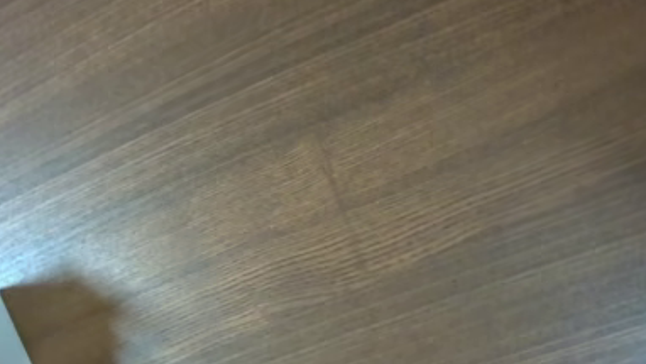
[INFO] sensor-to-pixel (305, 210) distance: 0.357m
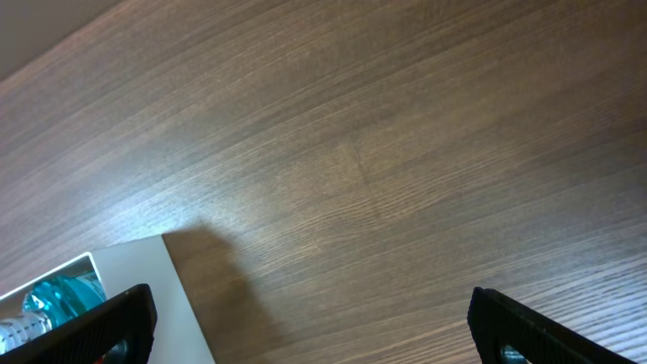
[INFO] sensor-to-pixel (282, 228) distance: 0.370m
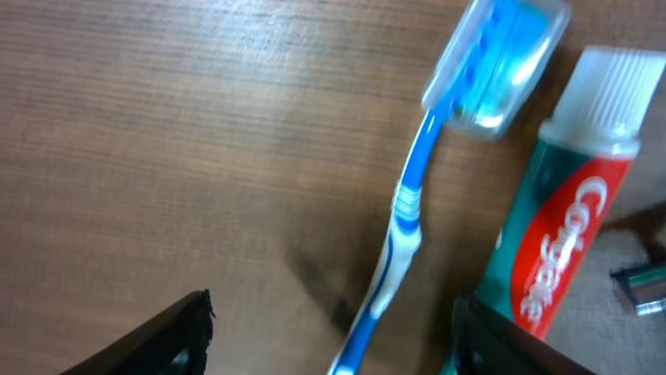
[INFO] sensor-to-pixel (475, 158) distance: 0.107m
